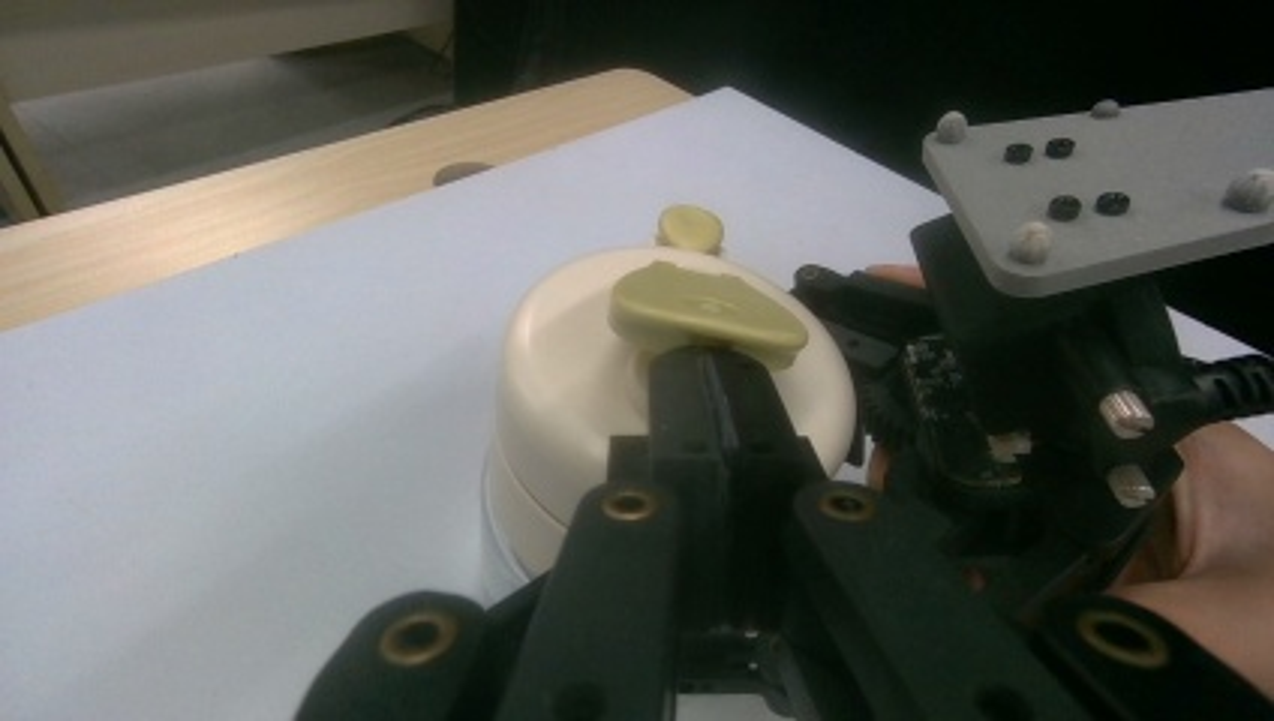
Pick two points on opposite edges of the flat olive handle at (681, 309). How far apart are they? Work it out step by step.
Actual size ≈ 3.2 cm
Opposite edges: (610, 301), (804, 325)
Size in pixels = √((804 − 610)² + (325 − 301)²) = 195 px
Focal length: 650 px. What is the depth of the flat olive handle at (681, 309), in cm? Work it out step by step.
Distance = focal length × actual size / size in pixels = 650 × 3.2 / 195 = 10.7 cm
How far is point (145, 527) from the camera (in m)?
0.206
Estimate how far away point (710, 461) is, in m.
0.078
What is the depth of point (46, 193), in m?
1.205
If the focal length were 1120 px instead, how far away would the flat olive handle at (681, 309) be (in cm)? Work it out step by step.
Distance = focal length × actual size / size in pixels = 1120 × 3.2 / 195 = 18.4 cm
